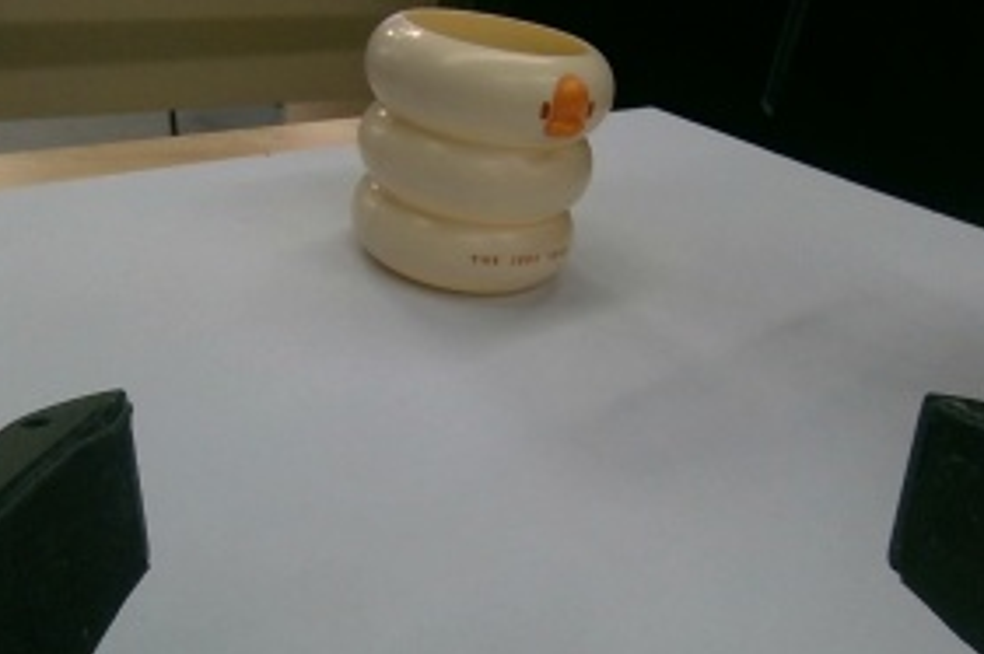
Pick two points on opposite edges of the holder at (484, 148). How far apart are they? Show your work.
True size ≈ 9.9 cm
Edge pixels: (357, 134), (588, 172)
Size in pixels = √((588 - 357)² + (172 - 134)²) = 234 px
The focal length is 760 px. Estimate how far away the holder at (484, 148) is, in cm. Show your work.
Depth = focal length × true size / size in pixels = 760 × 9.9 / 234 = 32.2 cm
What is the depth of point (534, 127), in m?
0.286
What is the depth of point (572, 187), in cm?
32.0
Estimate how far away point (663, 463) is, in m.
0.258
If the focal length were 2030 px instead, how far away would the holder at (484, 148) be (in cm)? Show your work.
Depth = focal length × true size / size in pixels = 2030 × 9.9 / 234 = 85.9 cm
